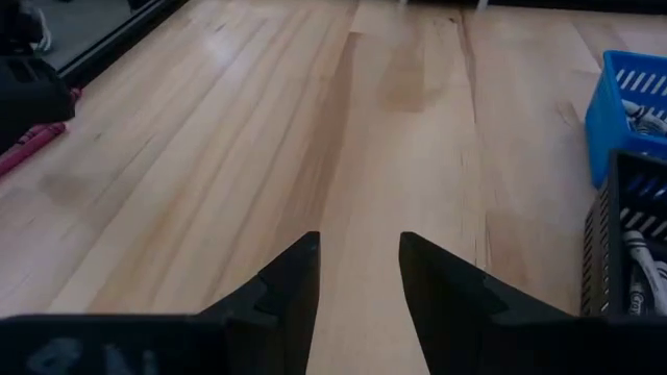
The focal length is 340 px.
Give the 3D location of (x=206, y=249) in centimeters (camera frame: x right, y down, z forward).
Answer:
(-8.3, 3.8, 21.8)

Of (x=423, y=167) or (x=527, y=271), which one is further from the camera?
(x=423, y=167)

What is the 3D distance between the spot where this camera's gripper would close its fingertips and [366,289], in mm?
98

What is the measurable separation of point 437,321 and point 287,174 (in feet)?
0.645

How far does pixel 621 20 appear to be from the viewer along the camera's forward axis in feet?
1.410

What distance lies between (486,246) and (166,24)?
1.518ft

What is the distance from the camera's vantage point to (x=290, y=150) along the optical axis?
0.913ft

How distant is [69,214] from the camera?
23.8 centimetres

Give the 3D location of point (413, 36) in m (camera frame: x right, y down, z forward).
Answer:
(0.094, -0.186, 0.406)

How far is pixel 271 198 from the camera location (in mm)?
245

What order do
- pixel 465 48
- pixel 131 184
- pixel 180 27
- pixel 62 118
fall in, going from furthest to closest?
pixel 180 27, pixel 465 48, pixel 131 184, pixel 62 118

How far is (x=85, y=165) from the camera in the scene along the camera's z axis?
0.270 m

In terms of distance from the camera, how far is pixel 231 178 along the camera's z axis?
25.8 cm

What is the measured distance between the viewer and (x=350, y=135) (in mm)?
289

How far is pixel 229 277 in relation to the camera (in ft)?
0.673

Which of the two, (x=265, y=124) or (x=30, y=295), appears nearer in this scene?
(x=30, y=295)

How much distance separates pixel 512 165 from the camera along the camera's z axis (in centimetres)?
26.4

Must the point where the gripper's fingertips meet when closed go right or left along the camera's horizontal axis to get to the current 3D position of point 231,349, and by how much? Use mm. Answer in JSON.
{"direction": "left", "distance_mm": 21}

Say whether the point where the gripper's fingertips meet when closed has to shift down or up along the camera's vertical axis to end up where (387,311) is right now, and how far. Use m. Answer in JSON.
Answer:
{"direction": "down", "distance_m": 0.049}

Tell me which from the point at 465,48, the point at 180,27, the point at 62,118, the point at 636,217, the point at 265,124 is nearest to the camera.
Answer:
the point at 62,118

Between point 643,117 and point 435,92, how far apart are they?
169 mm

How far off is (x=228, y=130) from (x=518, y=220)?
24.0 centimetres

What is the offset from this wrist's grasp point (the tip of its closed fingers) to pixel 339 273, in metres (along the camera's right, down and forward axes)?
(-0.008, 0.031, 0.096)

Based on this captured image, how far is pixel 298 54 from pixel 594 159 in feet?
0.984

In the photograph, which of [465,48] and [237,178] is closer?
[237,178]

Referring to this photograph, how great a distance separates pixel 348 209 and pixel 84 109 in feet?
0.904

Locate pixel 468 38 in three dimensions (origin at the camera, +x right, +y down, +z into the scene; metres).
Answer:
(0.159, -0.183, 0.402)
